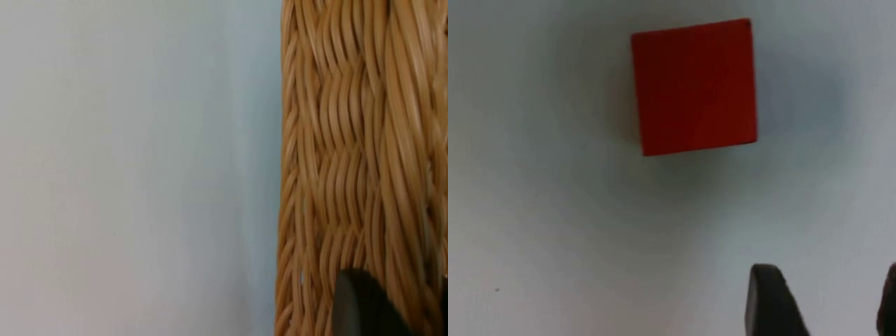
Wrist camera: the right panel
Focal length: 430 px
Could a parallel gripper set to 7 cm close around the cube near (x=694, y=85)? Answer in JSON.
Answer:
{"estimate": true}
